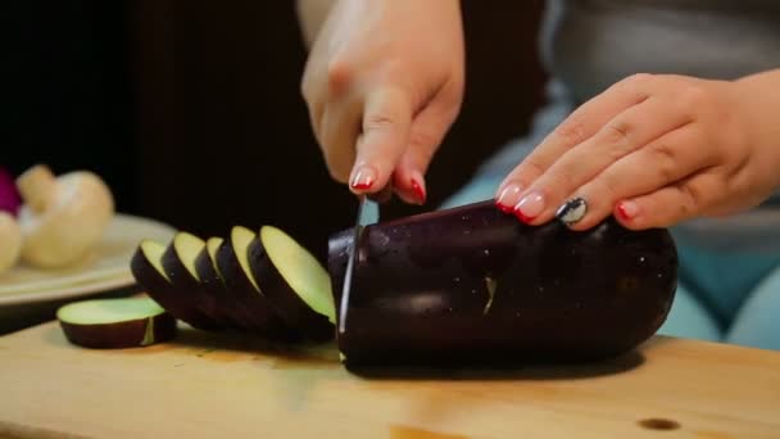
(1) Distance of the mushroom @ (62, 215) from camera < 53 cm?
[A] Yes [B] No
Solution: B
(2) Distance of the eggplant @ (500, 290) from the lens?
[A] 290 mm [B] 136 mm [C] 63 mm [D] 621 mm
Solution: D
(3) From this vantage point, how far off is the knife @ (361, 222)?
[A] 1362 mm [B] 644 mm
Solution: B
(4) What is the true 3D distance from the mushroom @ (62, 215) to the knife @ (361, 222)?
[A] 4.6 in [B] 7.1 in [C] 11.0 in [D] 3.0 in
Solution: C
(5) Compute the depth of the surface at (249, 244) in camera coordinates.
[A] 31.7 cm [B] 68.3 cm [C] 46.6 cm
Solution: B
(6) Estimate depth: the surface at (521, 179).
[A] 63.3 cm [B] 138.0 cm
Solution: A
